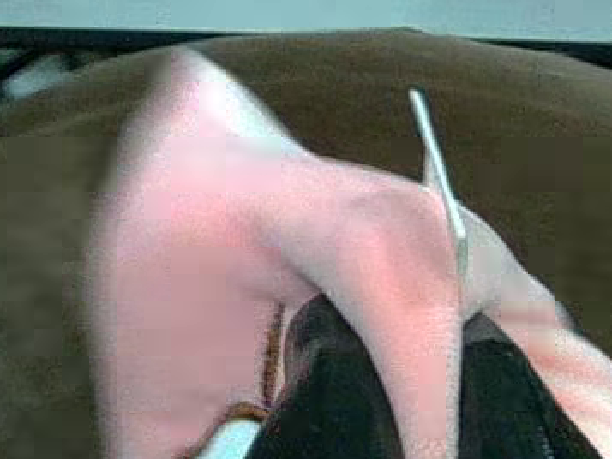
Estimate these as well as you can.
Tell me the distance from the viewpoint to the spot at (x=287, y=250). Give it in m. It's about 0.103m away.
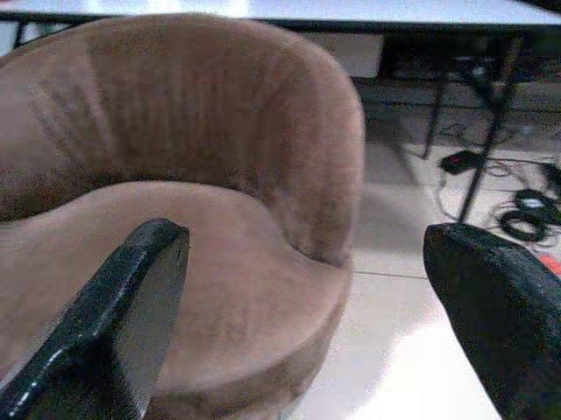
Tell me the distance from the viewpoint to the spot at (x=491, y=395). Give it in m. It's about 0.076m away.
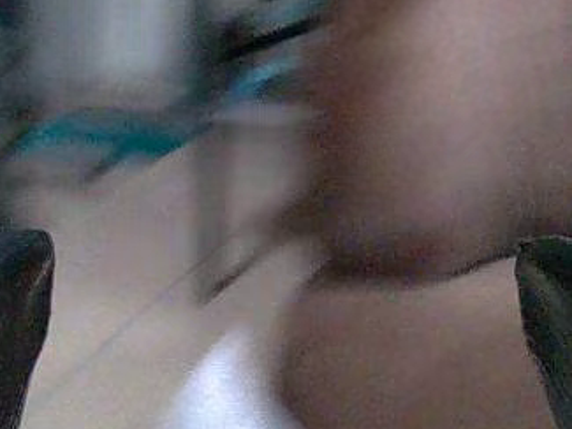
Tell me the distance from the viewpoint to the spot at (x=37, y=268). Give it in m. It's about 0.093m away.
